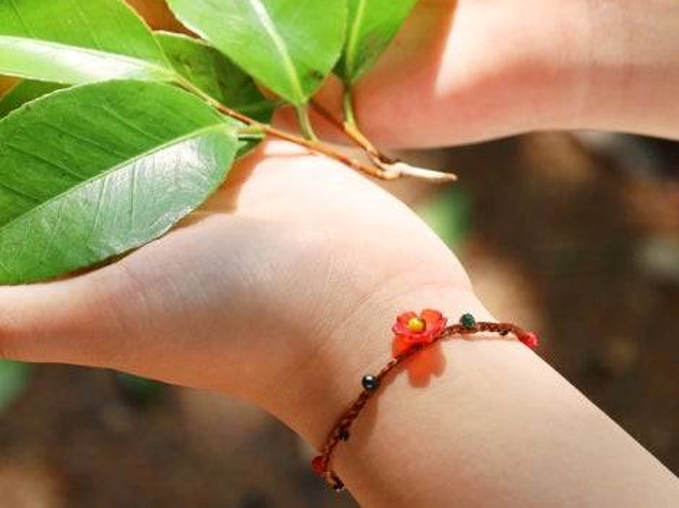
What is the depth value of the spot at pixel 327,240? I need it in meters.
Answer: 0.532 m from the camera.
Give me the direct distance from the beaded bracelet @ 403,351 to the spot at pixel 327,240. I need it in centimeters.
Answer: I get 3.7 cm.
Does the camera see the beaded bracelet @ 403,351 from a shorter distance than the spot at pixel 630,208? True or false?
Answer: true
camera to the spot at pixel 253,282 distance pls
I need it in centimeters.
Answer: 52.2 cm, roughly.
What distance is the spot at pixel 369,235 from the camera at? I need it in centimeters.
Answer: Depth: 54.0 cm.
